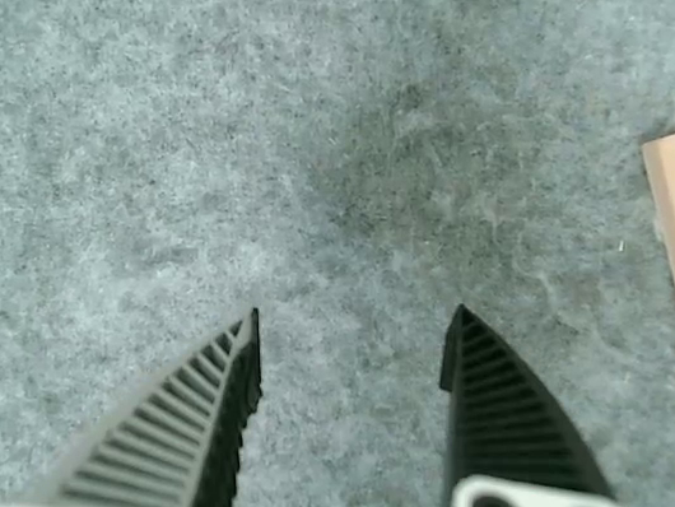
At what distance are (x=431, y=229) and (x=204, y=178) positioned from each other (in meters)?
0.070

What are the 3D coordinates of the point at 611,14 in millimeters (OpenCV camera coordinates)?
(81, -70, 174)

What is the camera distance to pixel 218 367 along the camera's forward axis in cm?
10.8

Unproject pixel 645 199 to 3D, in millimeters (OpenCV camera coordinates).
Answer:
(91, -16, 177)

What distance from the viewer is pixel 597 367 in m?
0.181

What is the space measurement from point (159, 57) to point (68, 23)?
2.8 centimetres

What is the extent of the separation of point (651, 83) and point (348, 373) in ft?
0.409

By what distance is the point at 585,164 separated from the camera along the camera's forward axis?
175 mm

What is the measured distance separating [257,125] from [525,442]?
11.8 centimetres

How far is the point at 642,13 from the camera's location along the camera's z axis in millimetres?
174

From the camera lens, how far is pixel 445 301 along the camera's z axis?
6.95 inches

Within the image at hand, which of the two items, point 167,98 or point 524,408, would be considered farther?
point 167,98

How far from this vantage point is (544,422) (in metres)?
0.092

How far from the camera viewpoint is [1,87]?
0.548 feet

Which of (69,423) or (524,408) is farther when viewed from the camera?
(69,423)

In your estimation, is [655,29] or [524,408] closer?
[524,408]

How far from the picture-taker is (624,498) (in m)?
0.184

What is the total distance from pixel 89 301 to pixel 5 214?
0.036m

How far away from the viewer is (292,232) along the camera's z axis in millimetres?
173

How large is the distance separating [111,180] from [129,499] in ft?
0.380

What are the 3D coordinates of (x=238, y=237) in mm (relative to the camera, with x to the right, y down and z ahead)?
(-30, -5, 173)
